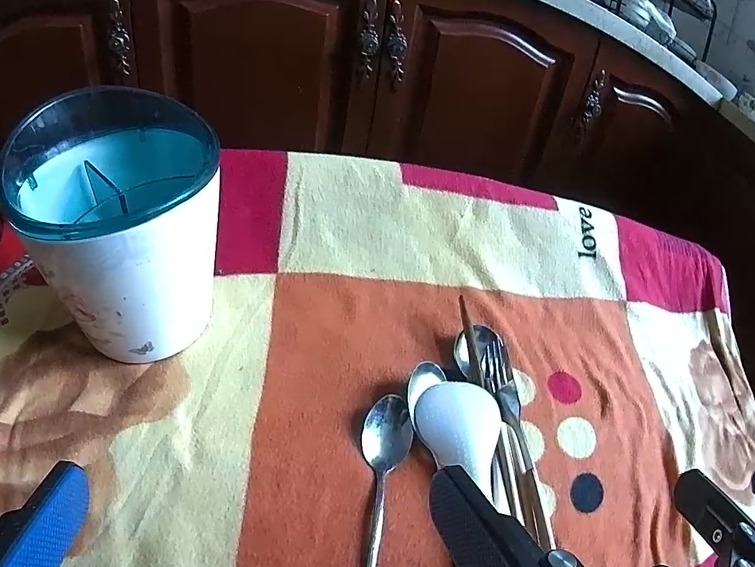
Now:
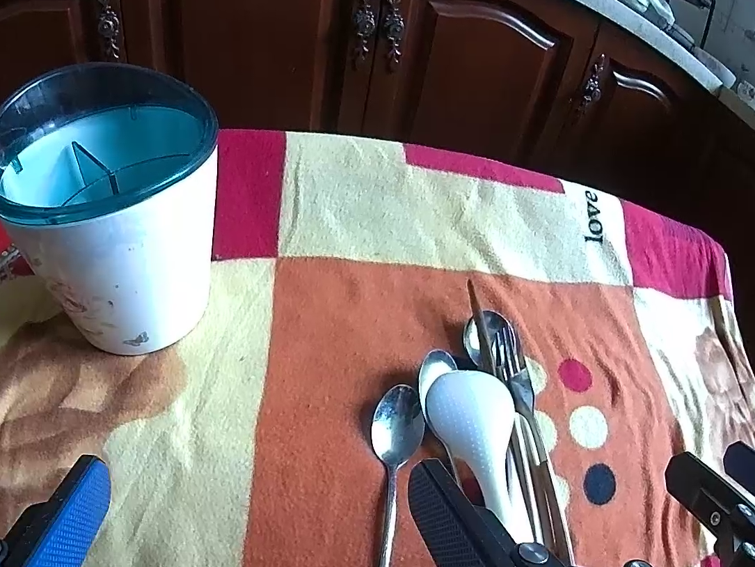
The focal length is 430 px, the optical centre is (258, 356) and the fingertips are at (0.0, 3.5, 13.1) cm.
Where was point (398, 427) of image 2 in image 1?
[387, 434]
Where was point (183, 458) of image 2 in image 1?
[183, 460]
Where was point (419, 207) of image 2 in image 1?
[415, 225]
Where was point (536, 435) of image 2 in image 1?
[522, 444]
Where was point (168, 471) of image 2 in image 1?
[169, 471]
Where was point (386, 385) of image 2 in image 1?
[377, 395]
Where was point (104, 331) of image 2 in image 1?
[111, 340]
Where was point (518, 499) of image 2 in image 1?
[503, 506]
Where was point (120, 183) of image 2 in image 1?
[129, 203]
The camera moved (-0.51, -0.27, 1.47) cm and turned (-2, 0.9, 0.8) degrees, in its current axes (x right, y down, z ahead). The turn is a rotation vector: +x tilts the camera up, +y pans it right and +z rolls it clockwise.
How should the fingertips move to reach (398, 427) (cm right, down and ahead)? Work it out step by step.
In image 1: (387, 434)
Lens distortion: small
Corrected for the turn = (387, 434) rotated by (2, -0.9, -0.8) degrees = (380, 417)
Disparity in x = 380 - 398 = -18 px
Pixels from centre = 380 - 258 = 122 px
Depth = (focal length * move right - pixels from centre * move ahead) / disparity = (430 * (-0.51) - 122 * 1.47) / (-18) = (-219.3 - 179.34) / (-18) = -398.64 / (-18) = 22.1 cm
Right of the camera: about 7.6 cm
Down from the camera: about 3.8 cm
From the fingertips = (right, down, depth) - fingertips = (7.6, 3.8, 22.1) - (0.0, 3.5, 13.1) = (7.6, 0.3, 9.0) cm
Between the fingers? no
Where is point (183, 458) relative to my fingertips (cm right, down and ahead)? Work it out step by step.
In image 1: (183, 460)
Lens distortion: small
Corrected for the turn = (183, 460) rotated by (2, -0.9, -0.8) degrees = (178, 446)
Disparity in y = 446 - 458 = -12 px
Pixels from centre = 446 - 356 = 90 px
Depth = (focal length * move down - pixels from centre * move ahead) / disparity = (430 * (-0.27) - 90 * 1.47) / (-12) = (-116.1 - 132.3) / (-12) = -248.4 / (-12) = 20.7 cm
Right of the camera: about -3.7 cm
Down from the camera: about 5.1 cm
From the fingertips = (right, down, depth) - fingertips = (-3.7, 5.1, 20.7) - (0.0, 3.5, 13.1) = (-3.7, 1.6, 7.6) cm
Between the fingers? no
